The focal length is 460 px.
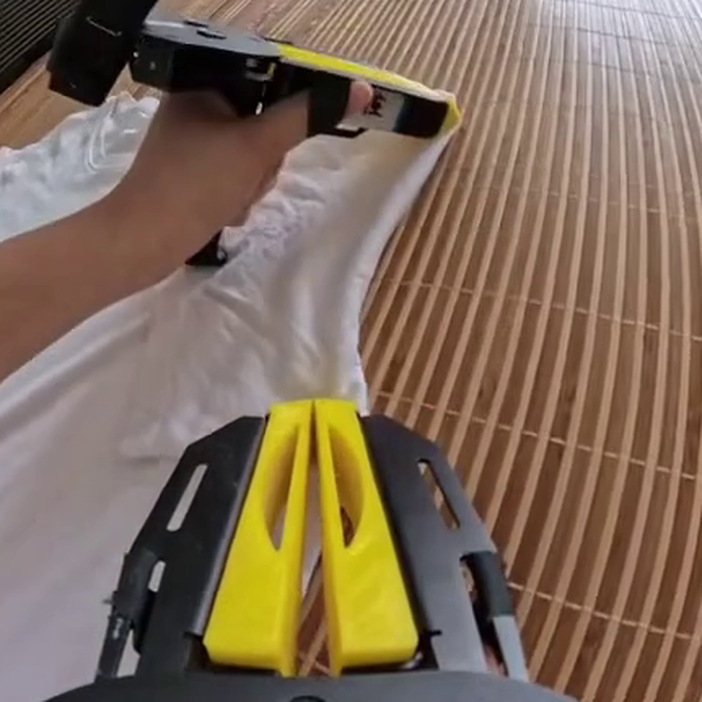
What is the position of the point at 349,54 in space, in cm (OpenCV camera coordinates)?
(0.2, -33.2, 45.2)

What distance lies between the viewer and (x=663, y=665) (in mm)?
154

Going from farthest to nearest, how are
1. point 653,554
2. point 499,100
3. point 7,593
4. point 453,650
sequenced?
point 499,100, point 7,593, point 653,554, point 453,650

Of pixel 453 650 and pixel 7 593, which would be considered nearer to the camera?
pixel 453 650

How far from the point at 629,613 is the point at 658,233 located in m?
0.229

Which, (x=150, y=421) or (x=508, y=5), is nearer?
(x=150, y=421)

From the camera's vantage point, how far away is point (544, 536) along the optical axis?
20.1 centimetres

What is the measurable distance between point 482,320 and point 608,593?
6.44 inches

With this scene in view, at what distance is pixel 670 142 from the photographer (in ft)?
0.959

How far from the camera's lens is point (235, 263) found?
0.341m

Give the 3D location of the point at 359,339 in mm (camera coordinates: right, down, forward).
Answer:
(5, -7, 282)

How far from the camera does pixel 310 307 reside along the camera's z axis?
302 millimetres

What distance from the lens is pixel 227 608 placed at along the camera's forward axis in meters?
0.062

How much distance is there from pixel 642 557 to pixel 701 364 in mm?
113

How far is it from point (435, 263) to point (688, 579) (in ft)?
0.765

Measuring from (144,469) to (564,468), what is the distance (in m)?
0.253

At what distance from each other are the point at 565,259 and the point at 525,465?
0.439 ft

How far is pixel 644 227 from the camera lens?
0.874 feet

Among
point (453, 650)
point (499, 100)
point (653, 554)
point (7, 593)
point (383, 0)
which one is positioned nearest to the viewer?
point (453, 650)

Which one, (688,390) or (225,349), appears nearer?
(688,390)

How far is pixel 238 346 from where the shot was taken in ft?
0.997

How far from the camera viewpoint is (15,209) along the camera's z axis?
51.5cm

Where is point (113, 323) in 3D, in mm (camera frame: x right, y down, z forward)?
(-198, -23, 348)
